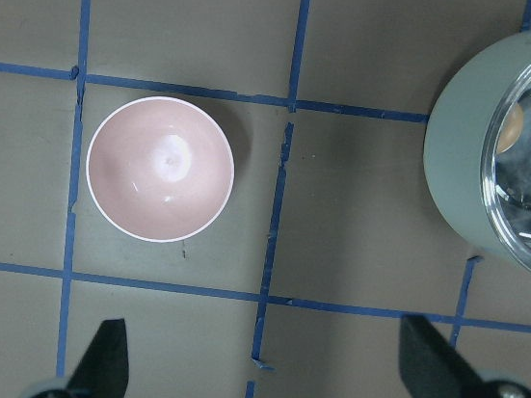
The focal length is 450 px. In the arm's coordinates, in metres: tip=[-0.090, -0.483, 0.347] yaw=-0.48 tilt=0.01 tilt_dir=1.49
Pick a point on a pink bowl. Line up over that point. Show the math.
Pink bowl: pixel (159, 162)
Spot straight below the gripper: (240, 187)
Error right in the picture ≈ -0.090 m
Error up in the picture ≈ 0.032 m
Picture right, in the arm's axes = (cos(yaw), sin(yaw)) = (cos(-0.48), sin(-0.48)) = (0.887, -0.462)
Picture up, in the arm's axes = (-sin(yaw), cos(yaw)) = (0.462, 0.887)
Move = error right × picture right + error up × picture up = -0.090 × (0.887, -0.462) + 0.032 × (0.462, 0.887) = (-0.065, 0.070) m
Target = tip + move = (-0.090, -0.483) + (-0.065, 0.070) = (-0.155, -0.413) m
Length of the move = √((-0.065)² + 0.070²) = 0.096 m
Lined up before moving (within 0.02 m)? 0.096 ≥ 0.02, so no
